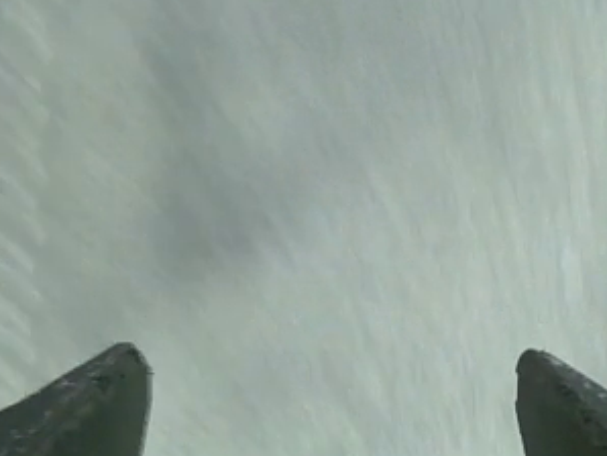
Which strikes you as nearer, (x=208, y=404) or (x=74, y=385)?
(x=74, y=385)

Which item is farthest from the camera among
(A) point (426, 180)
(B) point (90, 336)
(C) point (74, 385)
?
(A) point (426, 180)

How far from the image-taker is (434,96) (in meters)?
0.319

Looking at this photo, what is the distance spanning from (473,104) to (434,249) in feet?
0.200

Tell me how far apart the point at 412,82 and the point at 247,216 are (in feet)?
0.278

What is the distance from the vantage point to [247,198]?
30.6cm

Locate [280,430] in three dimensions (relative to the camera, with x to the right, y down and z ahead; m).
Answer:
(-0.009, 0.081, 0.313)

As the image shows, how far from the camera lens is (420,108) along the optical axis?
0.318 metres

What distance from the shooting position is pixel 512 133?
0.327 meters

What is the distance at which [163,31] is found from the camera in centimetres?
29.8

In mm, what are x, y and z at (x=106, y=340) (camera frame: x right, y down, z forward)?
(-73, 42, 299)

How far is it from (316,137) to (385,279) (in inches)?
2.49

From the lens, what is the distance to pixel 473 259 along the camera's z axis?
0.326 metres

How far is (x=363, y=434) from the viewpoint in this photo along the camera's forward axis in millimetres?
320

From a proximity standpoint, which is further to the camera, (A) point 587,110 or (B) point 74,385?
(A) point 587,110

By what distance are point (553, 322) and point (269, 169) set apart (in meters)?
0.138

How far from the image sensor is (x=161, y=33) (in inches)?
11.71

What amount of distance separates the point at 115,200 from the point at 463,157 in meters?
0.138

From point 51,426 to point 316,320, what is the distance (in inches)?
8.50

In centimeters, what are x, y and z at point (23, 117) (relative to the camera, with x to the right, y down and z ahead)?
(-9.9, -3.9, 28.9)

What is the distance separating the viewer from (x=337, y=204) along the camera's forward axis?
31.4cm

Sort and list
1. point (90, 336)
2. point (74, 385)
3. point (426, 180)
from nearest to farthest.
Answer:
1. point (74, 385)
2. point (90, 336)
3. point (426, 180)

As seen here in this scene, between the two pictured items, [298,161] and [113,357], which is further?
[298,161]
